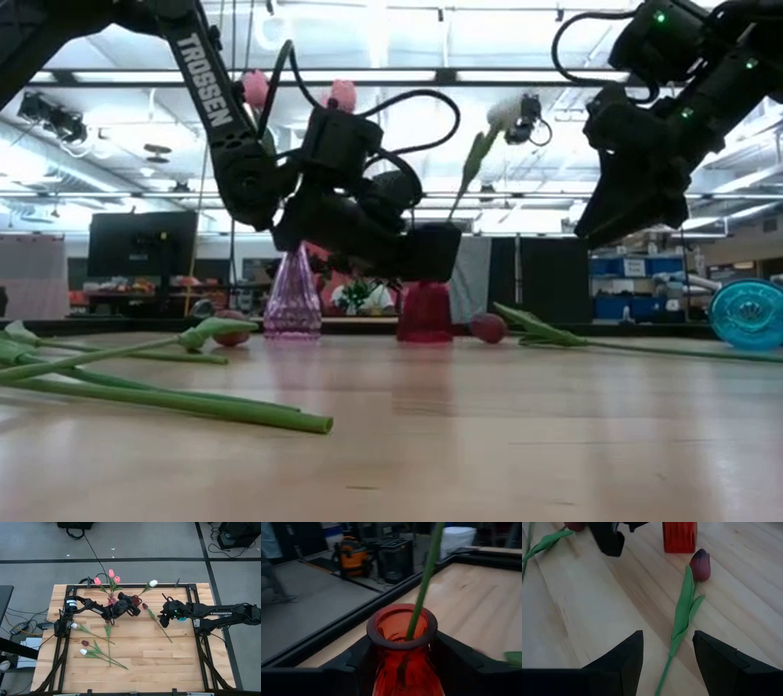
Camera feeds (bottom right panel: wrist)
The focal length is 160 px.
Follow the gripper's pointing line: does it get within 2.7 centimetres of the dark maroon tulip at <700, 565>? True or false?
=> False
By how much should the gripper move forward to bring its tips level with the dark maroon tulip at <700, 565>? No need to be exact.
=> Roughly 13 centimetres.
